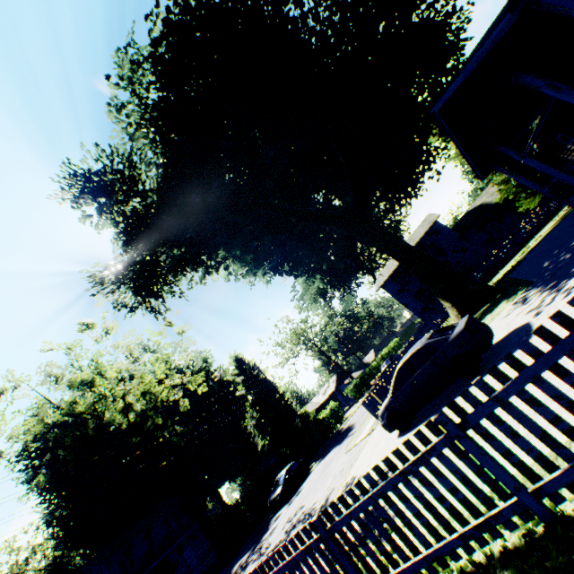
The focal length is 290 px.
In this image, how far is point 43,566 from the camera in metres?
55.3

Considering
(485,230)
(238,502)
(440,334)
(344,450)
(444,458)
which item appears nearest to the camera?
(444,458)

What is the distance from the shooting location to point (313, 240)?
25.1 meters

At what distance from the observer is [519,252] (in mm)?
23875

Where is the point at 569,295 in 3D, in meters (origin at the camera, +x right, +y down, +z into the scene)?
(6.98, 0.21, 7.10)

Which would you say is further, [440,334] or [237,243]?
[237,243]

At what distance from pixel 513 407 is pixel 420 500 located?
5.23ft

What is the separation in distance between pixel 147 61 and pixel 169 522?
175ft

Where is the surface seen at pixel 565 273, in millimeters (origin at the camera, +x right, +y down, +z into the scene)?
(8536, -426, 8797)

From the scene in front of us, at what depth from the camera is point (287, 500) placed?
864 inches

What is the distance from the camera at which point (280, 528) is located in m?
14.8

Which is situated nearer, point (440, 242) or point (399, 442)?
point (399, 442)

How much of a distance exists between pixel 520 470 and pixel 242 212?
18.3 m

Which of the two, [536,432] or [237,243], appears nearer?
[536,432]

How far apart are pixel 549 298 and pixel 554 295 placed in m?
0.22

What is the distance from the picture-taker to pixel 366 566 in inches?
152

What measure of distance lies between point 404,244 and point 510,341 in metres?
12.9

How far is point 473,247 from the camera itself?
3177 cm

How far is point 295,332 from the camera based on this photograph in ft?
245

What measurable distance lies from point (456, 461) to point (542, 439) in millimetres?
3033

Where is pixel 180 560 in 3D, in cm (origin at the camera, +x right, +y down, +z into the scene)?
(-1285, 3301, 3469)

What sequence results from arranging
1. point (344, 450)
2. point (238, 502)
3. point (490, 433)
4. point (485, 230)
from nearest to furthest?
1. point (490, 433)
2. point (344, 450)
3. point (238, 502)
4. point (485, 230)

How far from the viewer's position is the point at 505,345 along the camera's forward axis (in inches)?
319
